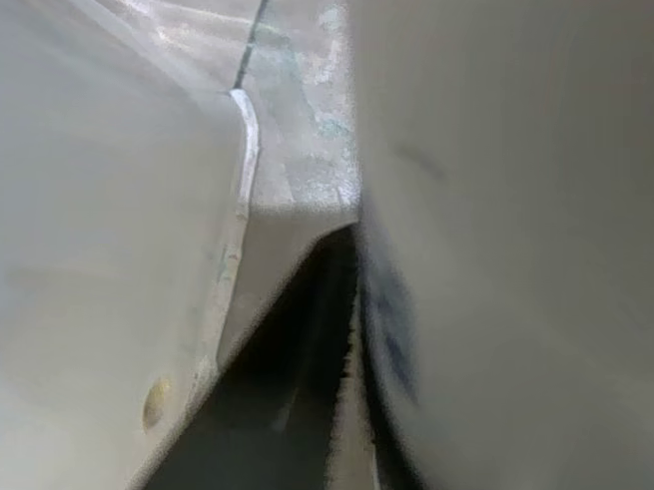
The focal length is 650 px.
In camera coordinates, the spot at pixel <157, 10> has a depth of 36 cm.
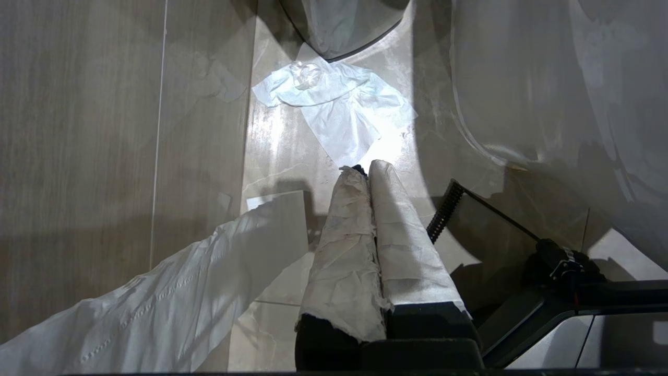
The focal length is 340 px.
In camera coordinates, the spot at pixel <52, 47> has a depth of 19 cm.
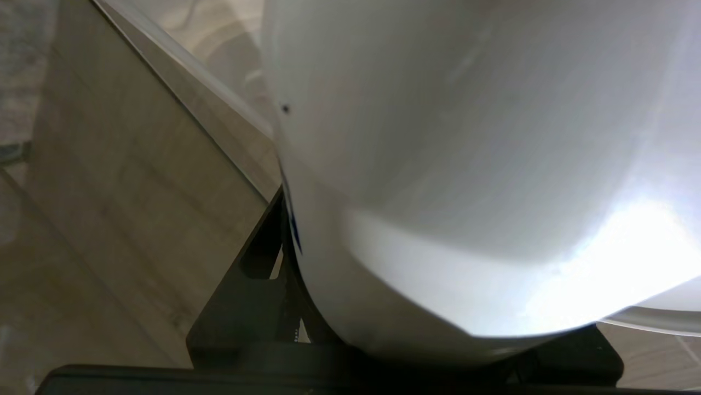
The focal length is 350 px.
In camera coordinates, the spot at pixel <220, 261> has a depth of 82 cm.
